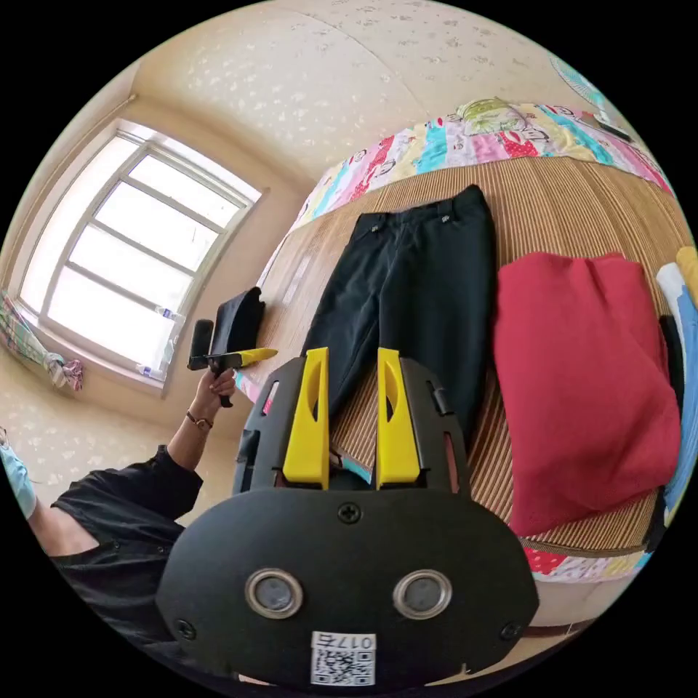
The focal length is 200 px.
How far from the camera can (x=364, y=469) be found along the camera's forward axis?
0.304 m

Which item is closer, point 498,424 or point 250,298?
point 498,424

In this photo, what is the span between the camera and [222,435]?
4.747 ft

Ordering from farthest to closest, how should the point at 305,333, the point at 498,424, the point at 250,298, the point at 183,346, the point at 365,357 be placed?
the point at 183,346, the point at 250,298, the point at 305,333, the point at 365,357, the point at 498,424

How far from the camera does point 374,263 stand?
0.428m

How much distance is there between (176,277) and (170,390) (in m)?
0.849

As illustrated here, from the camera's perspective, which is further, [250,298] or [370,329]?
[250,298]

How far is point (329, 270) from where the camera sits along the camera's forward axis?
23.46 inches

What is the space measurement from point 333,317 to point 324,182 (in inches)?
50.83

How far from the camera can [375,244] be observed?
44.4cm

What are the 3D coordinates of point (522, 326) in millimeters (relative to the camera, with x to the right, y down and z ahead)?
(187, -33, 171)

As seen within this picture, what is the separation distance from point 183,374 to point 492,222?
1778 millimetres

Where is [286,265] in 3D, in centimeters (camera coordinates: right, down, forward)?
(-29.2, -42.6, 86.8)

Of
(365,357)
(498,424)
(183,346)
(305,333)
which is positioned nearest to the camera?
(498,424)

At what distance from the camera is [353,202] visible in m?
0.680

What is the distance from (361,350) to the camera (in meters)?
0.358

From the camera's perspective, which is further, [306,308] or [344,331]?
[306,308]

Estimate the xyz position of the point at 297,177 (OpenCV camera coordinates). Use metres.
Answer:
(-0.455, -1.557, 1.327)

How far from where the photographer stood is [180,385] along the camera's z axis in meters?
1.185

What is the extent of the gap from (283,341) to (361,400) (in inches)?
15.14

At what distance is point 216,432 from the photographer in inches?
55.77

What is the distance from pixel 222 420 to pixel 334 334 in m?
1.531

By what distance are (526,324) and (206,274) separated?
5.595 feet
